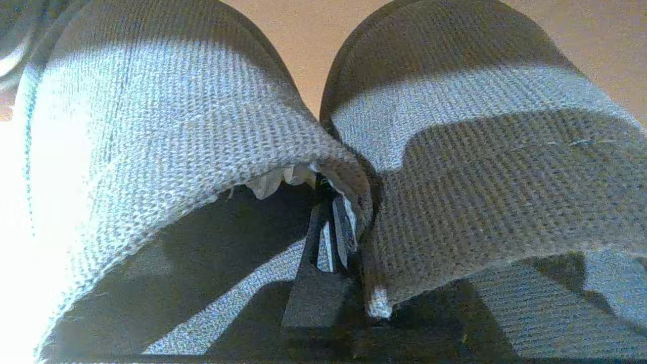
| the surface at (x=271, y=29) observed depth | 26.5 centimeters. |
